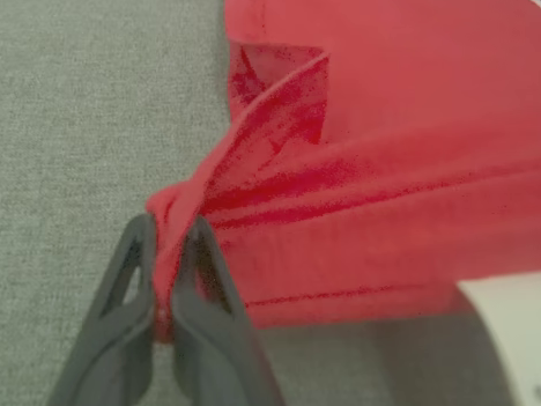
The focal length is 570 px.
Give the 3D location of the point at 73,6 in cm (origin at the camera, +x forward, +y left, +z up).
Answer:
(26.2, 9.5, 9.6)

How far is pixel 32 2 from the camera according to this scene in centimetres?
26.6

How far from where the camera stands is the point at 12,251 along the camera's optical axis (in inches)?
5.52

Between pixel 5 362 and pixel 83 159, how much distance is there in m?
0.074

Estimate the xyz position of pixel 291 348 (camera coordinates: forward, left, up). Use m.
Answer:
(0.130, -0.005, -0.033)

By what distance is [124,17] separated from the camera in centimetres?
25.3

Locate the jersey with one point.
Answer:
[456, 122]

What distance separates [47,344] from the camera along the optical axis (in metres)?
0.122

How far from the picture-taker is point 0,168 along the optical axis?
16.4 centimetres

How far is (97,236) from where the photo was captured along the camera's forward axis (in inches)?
5.79

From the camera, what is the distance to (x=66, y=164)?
0.168 m

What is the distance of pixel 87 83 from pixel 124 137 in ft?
0.129

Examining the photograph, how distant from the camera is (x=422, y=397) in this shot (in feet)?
0.414
